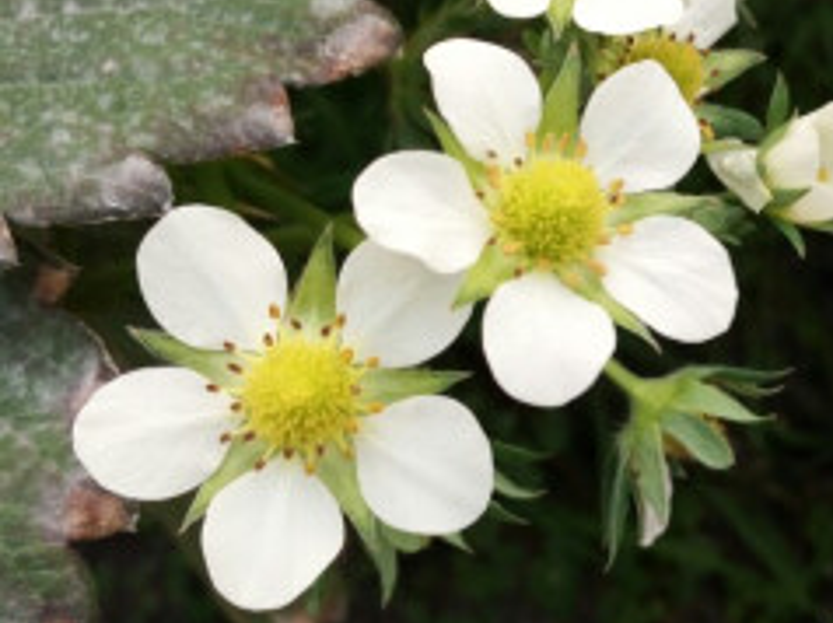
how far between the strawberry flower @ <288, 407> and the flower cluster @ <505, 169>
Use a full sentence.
The distance separating the strawberry flower @ <288, 407> and the flower cluster @ <505, 169> is roughly 0.025 m.
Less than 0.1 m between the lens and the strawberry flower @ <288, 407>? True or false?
False
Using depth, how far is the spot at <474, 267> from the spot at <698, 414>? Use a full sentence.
Going straight from the spot at <474, 267> to the spot at <698, 414> covers 0.022 m.
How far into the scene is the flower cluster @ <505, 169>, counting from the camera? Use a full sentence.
Seen from the camera, the flower cluster @ <505, 169> lies at a depth of 0.231 m.
